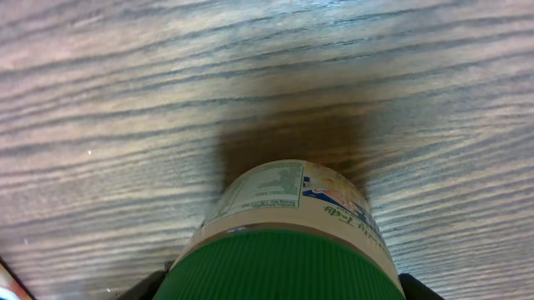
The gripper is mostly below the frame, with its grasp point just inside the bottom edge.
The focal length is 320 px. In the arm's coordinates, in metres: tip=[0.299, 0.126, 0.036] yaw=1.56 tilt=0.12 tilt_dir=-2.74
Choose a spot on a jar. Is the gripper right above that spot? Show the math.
Jar: pixel (288, 195)
Spot straight below the gripper: (290, 221)
Offset right in the picture ≈ 0.001 m
Offset up in the picture ≈ 0.027 m
Picture right, in the arm's axes = (cos(yaw), sin(yaw)) = (cos(1.56), sin(1.56)) = (0.011, 1.000)
Picture up, in the arm's axes = (-sin(yaw), cos(yaw)) = (-1.000, 0.011)
Move = offset right · picture right + offset up · picture up = 0.001 · (0.011, 1.000) + 0.027 · (-1.000, 0.011) = (-0.027, 0.001) m
New position = tip + move = (0.299, 0.126) + (-0.027, 0.001) = (0.272, 0.127) m
Length of the move = √((-0.027)² + 0.001²) = 0.027 m
Lined up (within 0.02 m)? 0.027 ≥ 0.02, so no
